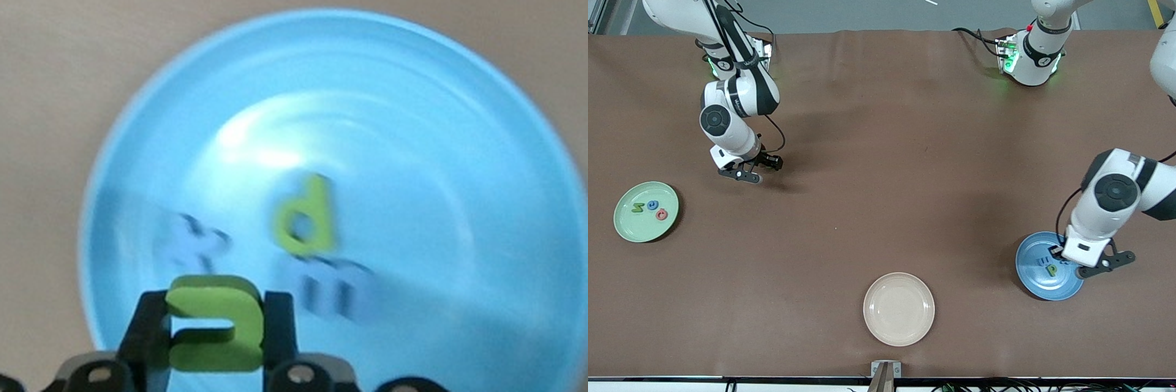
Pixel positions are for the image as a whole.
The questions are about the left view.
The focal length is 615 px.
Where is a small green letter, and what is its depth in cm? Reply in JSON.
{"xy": [218, 304], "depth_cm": 14.5}
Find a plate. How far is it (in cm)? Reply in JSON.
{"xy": [454, 209], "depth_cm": 24.8}
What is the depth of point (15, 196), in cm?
28.7
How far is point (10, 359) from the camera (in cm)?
28.4
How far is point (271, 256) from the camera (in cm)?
26.1
